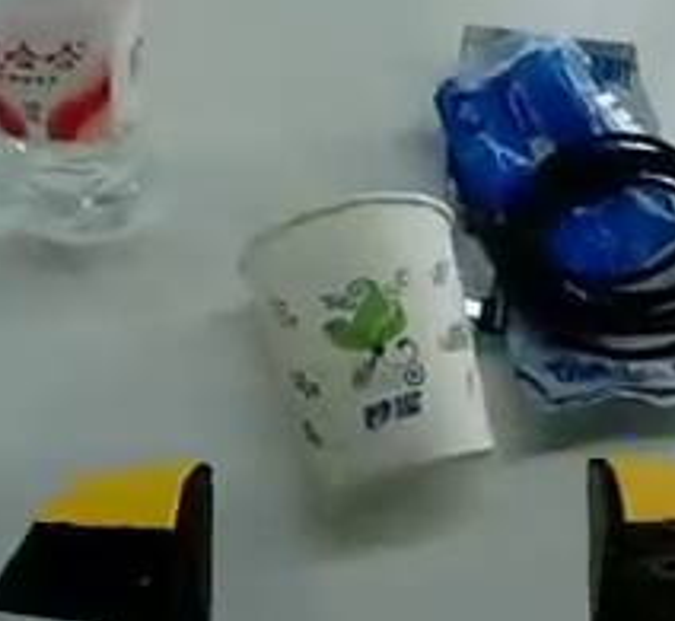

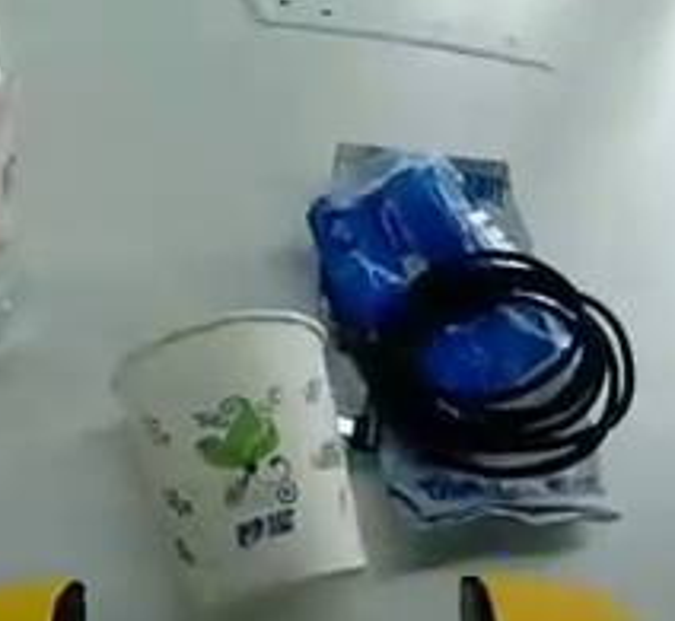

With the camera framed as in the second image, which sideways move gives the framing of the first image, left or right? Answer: left
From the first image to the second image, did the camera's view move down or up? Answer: up
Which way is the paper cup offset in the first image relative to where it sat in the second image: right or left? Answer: right
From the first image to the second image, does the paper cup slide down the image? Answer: yes
